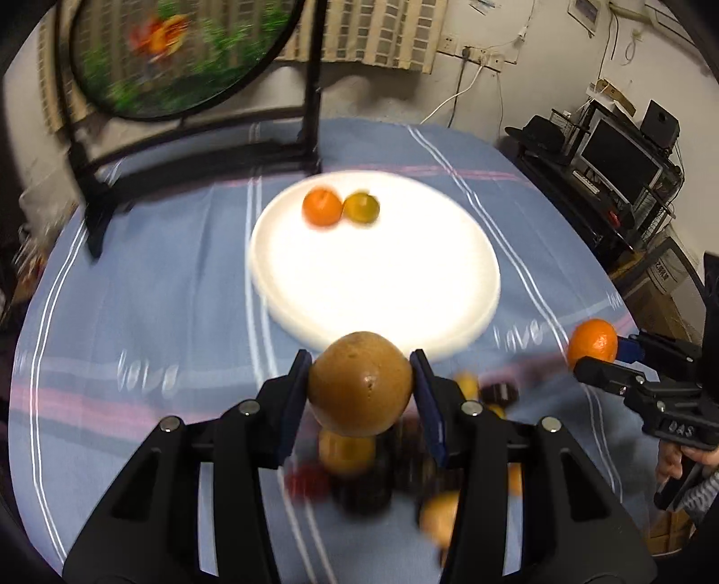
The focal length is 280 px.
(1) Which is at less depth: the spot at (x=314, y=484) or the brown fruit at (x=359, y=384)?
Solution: the brown fruit at (x=359, y=384)
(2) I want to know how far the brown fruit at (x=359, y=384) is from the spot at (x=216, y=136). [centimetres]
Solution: 53.3 cm
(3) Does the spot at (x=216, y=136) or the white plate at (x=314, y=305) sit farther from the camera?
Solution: the spot at (x=216, y=136)
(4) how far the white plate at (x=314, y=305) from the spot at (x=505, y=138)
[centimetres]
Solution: 137.3 cm
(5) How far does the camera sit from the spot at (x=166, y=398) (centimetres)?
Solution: 17.3 cm
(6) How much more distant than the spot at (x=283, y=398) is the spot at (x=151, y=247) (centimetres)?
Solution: 17.4 cm
